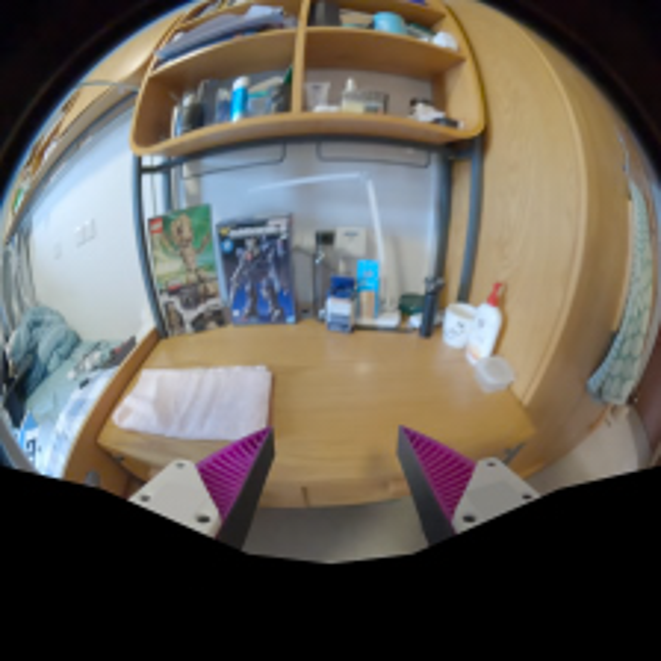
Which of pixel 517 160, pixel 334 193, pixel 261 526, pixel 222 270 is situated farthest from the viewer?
pixel 261 526

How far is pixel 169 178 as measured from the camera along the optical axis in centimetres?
60.7

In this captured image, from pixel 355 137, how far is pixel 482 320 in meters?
0.553

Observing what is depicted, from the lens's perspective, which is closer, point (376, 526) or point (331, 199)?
point (331, 199)

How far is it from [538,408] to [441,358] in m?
0.289

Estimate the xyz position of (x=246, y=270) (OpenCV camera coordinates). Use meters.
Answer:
(-0.225, -0.159, 0.650)

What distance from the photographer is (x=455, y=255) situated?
28.62 inches

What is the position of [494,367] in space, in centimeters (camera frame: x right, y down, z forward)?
(36.7, 8.5, 49.3)

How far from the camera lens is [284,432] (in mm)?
424

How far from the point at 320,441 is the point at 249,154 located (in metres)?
0.794

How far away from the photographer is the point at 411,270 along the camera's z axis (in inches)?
33.74

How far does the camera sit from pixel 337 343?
0.666m

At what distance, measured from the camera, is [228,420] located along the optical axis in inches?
17.02

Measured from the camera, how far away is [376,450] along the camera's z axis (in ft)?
1.281

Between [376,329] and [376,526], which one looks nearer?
[376,329]

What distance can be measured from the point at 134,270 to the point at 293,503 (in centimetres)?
98.1

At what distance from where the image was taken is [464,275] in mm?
655

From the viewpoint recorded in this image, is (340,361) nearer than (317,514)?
Yes

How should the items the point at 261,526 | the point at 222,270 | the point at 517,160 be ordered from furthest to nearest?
the point at 261,526 > the point at 222,270 > the point at 517,160

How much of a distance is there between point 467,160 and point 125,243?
121.4 centimetres

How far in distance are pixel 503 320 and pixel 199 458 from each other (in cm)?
69.9

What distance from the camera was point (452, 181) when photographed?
645 mm

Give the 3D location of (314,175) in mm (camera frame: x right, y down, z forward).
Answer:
(-51, -470, 687)
